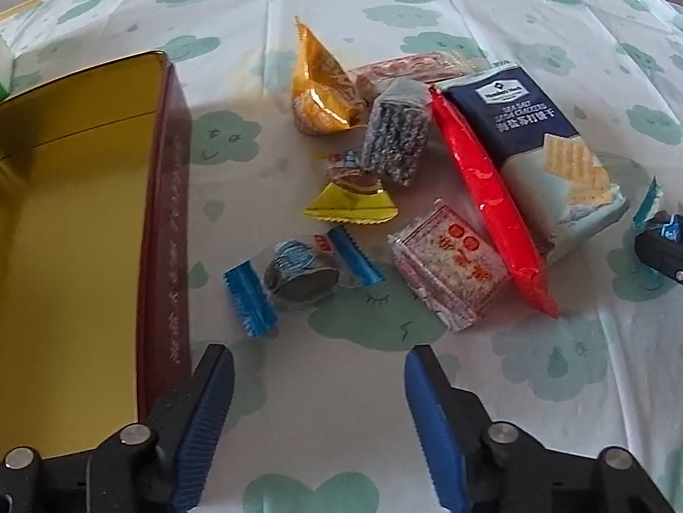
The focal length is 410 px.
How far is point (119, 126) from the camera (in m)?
0.252
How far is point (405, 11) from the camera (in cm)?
34.6
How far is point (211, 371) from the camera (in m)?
0.097
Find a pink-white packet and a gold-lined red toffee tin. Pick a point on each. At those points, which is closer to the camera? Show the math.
Pink-white packet: pixel (448, 266), depth: about 16.9 cm
Gold-lined red toffee tin: pixel (23, 223), depth: about 21.4 cm
Compare the depths: 16.9 < 21.4
Answer: pink-white packet
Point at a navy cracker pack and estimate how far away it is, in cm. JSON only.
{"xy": [531, 136], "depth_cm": 19.5}
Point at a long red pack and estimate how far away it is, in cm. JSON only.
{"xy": [491, 202], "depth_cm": 15.7}
